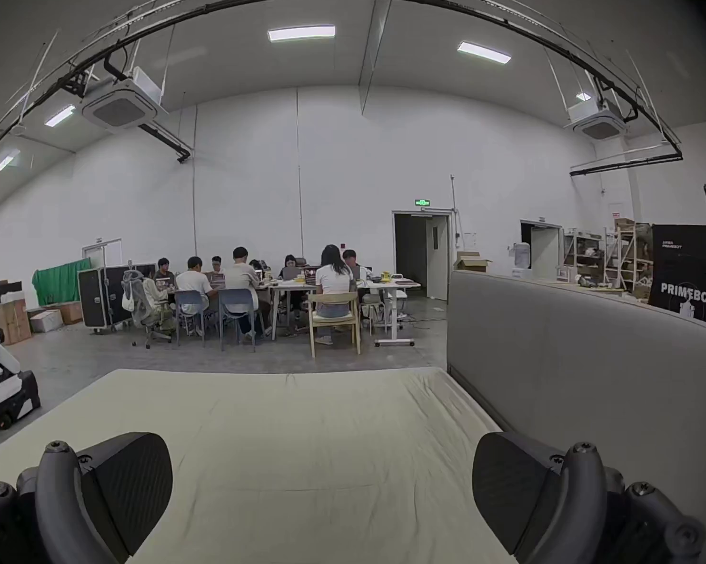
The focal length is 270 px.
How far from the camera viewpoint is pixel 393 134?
596.2 cm

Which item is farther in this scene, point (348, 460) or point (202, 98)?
point (202, 98)

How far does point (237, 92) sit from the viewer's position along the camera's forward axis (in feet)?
17.524

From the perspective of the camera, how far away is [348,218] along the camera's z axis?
6010mm

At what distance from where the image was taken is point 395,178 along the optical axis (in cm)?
605.8

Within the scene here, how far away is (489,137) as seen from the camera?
6.236 metres

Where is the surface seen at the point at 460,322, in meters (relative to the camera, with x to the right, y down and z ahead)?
(0.501, 0.176, 1.190)

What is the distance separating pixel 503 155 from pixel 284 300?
6833 millimetres

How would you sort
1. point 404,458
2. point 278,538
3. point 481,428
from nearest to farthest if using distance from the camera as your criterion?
point 278,538
point 404,458
point 481,428

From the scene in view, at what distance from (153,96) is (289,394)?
3.845 metres

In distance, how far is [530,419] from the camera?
63.8cm

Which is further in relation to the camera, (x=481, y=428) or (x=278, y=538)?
(x=481, y=428)

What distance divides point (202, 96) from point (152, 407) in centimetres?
724.1

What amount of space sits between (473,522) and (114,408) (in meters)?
1.396

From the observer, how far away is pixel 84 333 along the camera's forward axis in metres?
3.776

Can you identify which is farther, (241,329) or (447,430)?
(241,329)

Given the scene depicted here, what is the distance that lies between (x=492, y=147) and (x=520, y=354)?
296.95 inches

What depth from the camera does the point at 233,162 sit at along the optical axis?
5575 millimetres

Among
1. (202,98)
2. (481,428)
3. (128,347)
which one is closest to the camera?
(481,428)

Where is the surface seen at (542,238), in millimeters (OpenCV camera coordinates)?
(5935, -1480, 7189)

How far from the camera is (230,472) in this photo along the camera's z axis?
0.578 m

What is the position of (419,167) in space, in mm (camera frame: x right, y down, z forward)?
(1622, -2762, 6098)

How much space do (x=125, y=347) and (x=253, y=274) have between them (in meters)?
2.401
